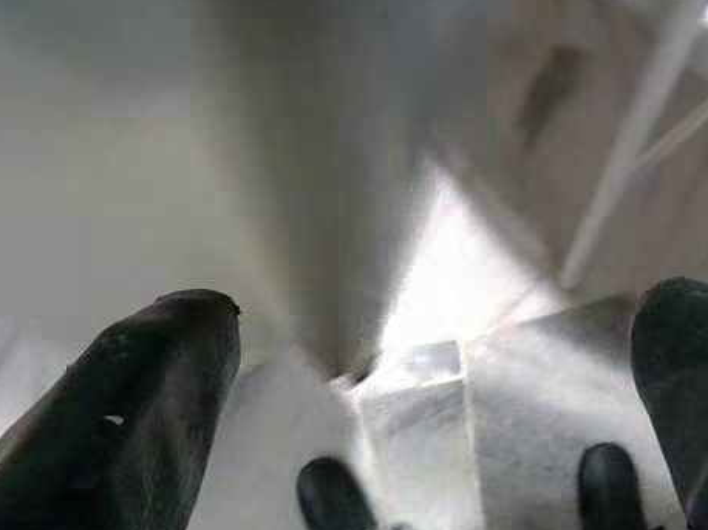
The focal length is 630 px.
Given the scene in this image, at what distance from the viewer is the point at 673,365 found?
84 millimetres

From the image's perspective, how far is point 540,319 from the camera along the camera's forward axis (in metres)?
0.693

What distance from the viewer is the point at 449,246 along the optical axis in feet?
2.338

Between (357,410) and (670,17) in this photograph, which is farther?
(357,410)

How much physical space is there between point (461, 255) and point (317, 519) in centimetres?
32.3

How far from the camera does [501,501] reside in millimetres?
648

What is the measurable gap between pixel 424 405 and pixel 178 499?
613mm

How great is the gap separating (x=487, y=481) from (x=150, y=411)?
643 millimetres

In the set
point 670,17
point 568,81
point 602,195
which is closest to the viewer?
point 670,17

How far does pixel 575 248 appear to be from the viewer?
0.638m

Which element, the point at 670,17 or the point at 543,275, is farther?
the point at 543,275

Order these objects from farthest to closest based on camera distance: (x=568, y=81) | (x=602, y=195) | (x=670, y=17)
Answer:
(x=568, y=81)
(x=602, y=195)
(x=670, y=17)

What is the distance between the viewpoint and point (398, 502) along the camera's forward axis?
65.0 cm

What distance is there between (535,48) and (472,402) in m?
0.464

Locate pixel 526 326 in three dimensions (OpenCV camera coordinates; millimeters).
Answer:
(193, 69, 691)

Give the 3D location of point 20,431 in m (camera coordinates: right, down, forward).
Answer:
(-0.034, 0.017, 0.067)

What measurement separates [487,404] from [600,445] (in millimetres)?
129

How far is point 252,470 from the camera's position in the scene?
66.0cm

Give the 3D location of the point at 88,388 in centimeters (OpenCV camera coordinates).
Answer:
(-2.9, 1.3, 7.0)

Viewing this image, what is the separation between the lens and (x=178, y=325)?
84mm

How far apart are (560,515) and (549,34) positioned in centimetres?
59.3

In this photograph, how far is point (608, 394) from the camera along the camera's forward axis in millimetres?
670
